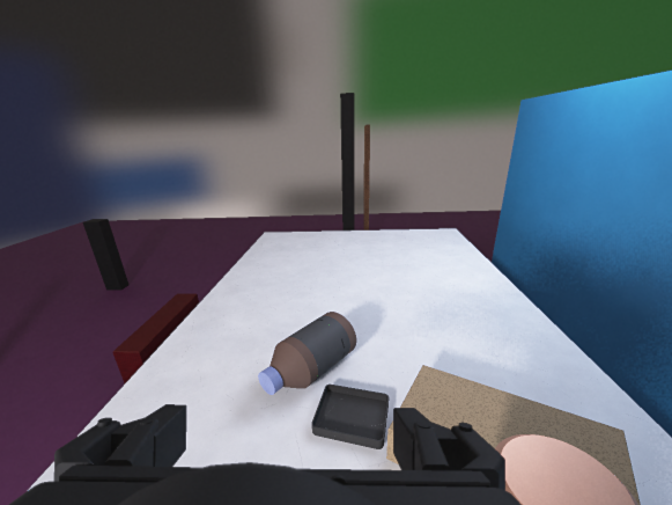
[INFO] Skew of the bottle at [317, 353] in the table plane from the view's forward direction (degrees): 40
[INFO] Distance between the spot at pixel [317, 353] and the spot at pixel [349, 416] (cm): 7.9
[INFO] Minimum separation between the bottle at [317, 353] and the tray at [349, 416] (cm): 1.3
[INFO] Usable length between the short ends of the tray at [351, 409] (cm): 7.4
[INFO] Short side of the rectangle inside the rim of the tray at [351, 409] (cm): 6.4
